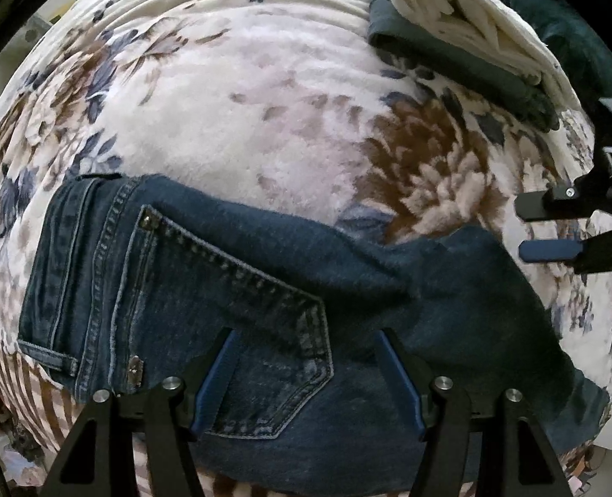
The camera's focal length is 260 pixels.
how far between the point at (x=332, y=178) and the floral blanket near (x=219, y=116)
Give it in centimeters. Tell me briefly.
=> Best guess: 10.1 cm.
The floral blanket near (x=219, y=116) — depth (centimeters)? Tell me briefly.
=> Approximately 17.5 cm.
What's the z-distance of the point at (x=315, y=185) from the camera (centimeters)? Tell me briefly.
=> Roughly 17.4 cm from the viewpoint.
How far is the point at (x=182, y=162) from where the picture was taken (centimeters)? Tell me briefly.
=> The depth is 16.8 cm.
Relative to the camera, is the point at (x=408, y=285) nearer than the point at (x=215, y=147)? Return a boolean.
=> true
Find the real distance, not the image one, between the point at (x=404, y=183) and the point at (x=484, y=259). Give it in centimeters. Tell me briefly.
=> My estimate is 8.3 cm.
So how far away from us is the point at (x=404, y=183) in this picture (centimeters)? Tell me briefly.
=> Approximately 18.1 cm.
